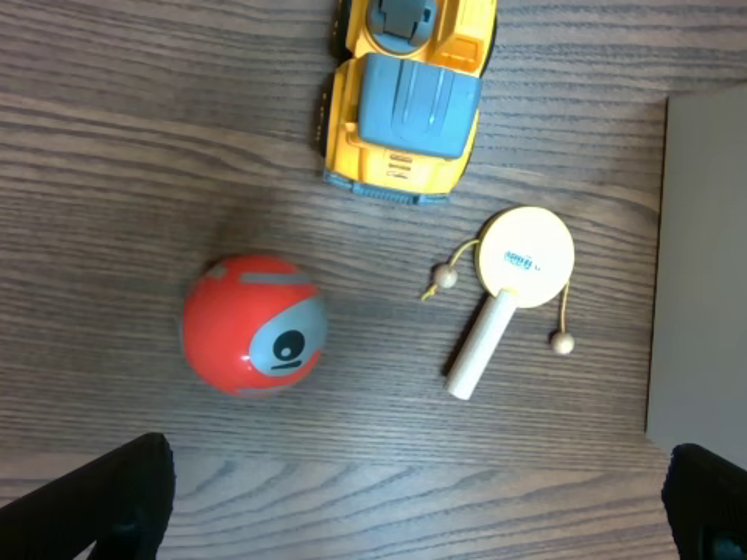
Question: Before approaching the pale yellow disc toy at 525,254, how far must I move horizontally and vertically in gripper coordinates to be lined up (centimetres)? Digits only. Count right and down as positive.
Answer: +5.1, +2.5

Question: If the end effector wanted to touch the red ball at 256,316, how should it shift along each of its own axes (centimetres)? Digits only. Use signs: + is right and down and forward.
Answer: -6.0, +2.1, +9.0

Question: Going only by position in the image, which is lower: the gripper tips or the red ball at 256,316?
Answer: The gripper tips

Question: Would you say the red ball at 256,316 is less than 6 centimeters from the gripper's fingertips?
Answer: No

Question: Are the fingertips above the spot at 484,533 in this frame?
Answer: Yes

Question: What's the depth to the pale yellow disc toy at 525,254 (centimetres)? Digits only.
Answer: 24.8

